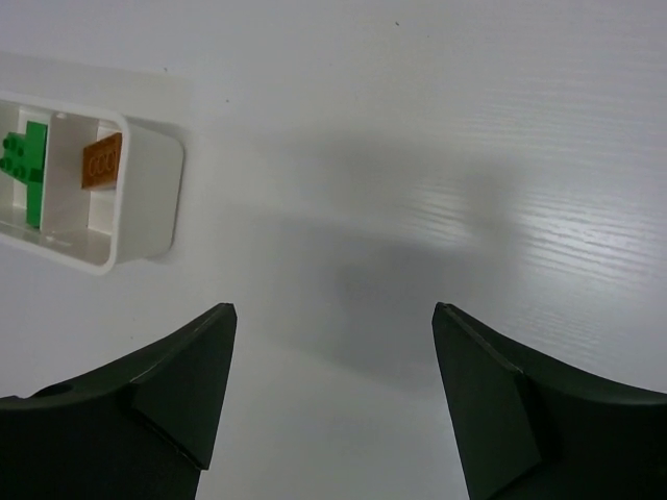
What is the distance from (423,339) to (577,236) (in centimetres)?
10.0

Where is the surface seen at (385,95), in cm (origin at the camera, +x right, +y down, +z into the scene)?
(2.6, -9.3, 23.8)

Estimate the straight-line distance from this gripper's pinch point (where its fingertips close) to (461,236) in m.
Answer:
0.113

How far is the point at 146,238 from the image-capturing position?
10.50 inches

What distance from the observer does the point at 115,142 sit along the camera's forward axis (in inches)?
10.75

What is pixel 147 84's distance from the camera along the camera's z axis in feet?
0.961

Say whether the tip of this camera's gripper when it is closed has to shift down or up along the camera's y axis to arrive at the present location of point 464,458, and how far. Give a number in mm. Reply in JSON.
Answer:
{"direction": "down", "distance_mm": 37}

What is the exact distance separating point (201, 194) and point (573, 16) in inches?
9.53

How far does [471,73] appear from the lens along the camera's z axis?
0.221 meters

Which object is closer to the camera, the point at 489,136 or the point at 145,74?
the point at 489,136

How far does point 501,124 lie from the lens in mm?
219

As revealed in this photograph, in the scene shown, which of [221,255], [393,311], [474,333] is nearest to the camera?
[474,333]

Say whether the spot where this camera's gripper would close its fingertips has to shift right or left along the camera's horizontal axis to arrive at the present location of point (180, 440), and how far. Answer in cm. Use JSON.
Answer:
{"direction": "left", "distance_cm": 3.6}

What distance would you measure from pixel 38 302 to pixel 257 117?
26.0 cm

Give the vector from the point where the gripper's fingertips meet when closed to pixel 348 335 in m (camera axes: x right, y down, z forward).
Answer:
(0.008, 0.030, 0.111)

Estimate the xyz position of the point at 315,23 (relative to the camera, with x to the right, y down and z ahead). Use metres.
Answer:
(-0.016, -0.141, 0.248)

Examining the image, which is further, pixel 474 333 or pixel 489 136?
pixel 489 136

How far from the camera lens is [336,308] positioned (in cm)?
26.1

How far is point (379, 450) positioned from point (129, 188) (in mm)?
222

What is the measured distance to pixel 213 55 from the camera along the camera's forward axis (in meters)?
0.273

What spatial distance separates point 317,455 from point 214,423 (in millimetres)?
174

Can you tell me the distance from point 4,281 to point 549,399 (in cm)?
44.5

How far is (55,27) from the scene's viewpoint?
0.317m

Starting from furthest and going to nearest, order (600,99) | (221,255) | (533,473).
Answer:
1. (221,255)
2. (600,99)
3. (533,473)

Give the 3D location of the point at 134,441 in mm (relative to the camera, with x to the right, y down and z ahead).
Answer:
(-38, 35, 75)

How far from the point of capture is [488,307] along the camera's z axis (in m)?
0.230

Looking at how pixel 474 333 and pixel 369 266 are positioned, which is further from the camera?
pixel 369 266
